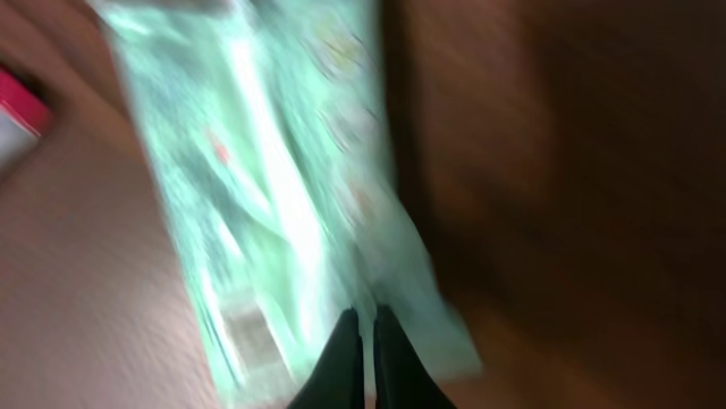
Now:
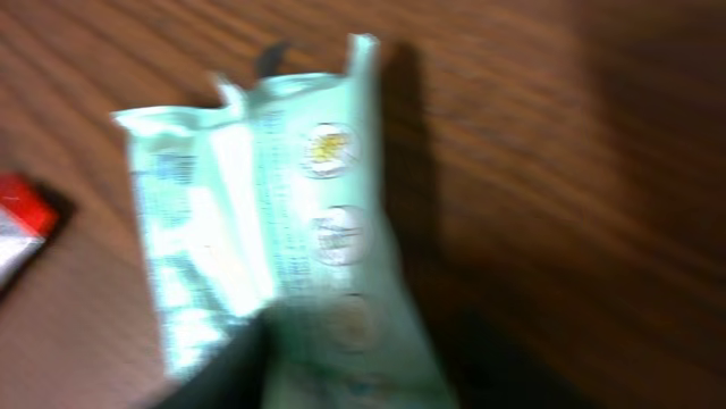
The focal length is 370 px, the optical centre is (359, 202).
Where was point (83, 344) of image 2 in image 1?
[90, 237]
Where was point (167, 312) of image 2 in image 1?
[180, 204]
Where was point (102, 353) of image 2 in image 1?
[112, 245]
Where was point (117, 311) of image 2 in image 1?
[125, 206]
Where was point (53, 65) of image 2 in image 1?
out of view
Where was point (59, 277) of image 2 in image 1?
[58, 174]
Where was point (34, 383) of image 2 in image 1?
[40, 273]
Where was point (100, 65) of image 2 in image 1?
out of view
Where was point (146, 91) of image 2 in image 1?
out of view
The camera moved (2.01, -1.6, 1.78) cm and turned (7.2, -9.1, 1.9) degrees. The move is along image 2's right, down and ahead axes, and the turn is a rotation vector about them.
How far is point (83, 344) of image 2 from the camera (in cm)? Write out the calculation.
In image 1: (90, 237)
Lens distortion: small
With the camera's turn undone = (90, 237) rotated by (-7.2, 9.1, -1.9) degrees = (169, 287)
Parallax in x = 169 - 83 = 86 px
Pixels from centre = 169 - 359 = -190 px
Depth = (focal length * move right - pixels from centre * move ahead) / parallax = (370 * 2.01 - (-190) * 1.78) / 86 = (743.7 - (-338.2)) / 86 = 1081.9 / 86 = 12.6 cm
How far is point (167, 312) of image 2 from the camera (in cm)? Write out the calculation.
In image 1: (180, 204)
Lens distortion: small
With the camera's turn undone = (180, 204) rotated by (-7.2, 9.1, -1.9) degrees = (248, 254)
Parallax in x = 248 - 167 = 81 px
Pixels from centre = 248 - 359 = -111 px
Depth = (focal length * move right - pixels from centre * move ahead) / parallax = (370 * 2.01 - (-111) * 1.78) / 81 = (743.7 - (-197.58)) / 81 = 941.28 / 81 = 11.6 cm
